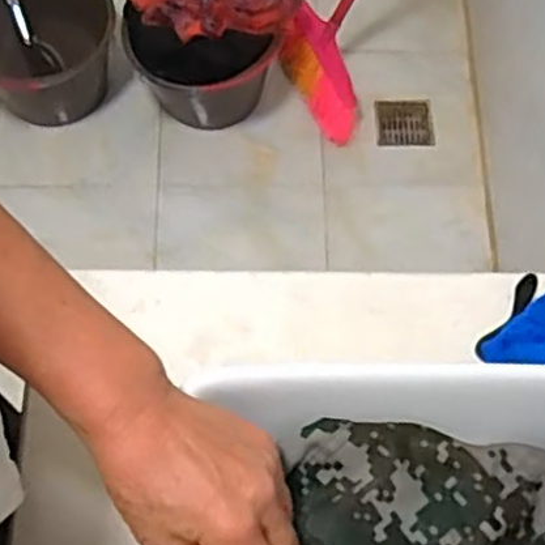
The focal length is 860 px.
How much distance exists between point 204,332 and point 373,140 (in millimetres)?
1050

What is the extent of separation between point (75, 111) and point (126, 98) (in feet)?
0.334

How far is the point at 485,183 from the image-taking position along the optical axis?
1.576 meters

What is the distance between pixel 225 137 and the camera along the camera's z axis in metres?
1.594

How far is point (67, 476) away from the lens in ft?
1.920

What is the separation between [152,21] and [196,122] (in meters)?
0.221

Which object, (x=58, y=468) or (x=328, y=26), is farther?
(x=328, y=26)

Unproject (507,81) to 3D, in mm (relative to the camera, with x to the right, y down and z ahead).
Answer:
(404, -327, 1461)

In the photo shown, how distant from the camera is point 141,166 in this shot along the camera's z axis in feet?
5.173

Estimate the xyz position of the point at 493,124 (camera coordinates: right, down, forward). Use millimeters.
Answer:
(404, -270, 1555)

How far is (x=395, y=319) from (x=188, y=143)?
1.018 meters

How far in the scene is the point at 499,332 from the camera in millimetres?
631

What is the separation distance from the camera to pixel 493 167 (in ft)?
5.214

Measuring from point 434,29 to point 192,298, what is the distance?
121.5 centimetres

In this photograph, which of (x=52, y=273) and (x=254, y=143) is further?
(x=254, y=143)

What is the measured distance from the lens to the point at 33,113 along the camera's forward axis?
1593mm

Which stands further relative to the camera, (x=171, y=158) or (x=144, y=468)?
(x=171, y=158)

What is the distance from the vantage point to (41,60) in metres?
1.476

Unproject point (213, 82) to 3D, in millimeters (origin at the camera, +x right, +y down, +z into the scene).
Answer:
(-95, -310, 1411)

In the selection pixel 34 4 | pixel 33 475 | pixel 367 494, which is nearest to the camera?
pixel 367 494

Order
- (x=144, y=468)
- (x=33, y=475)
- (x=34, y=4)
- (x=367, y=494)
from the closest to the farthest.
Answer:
(x=144, y=468) < (x=367, y=494) < (x=33, y=475) < (x=34, y=4)

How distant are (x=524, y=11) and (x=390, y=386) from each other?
3.329 ft

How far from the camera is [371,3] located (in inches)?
68.32
